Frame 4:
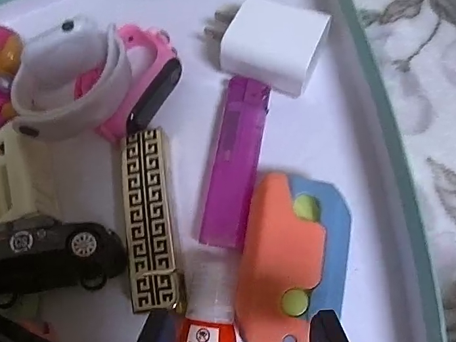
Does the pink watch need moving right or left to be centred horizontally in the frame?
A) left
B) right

B) right

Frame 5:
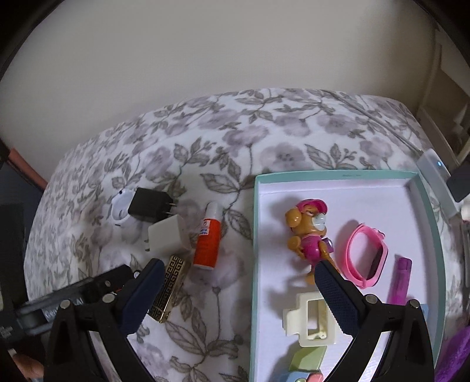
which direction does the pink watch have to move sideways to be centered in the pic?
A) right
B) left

B) left

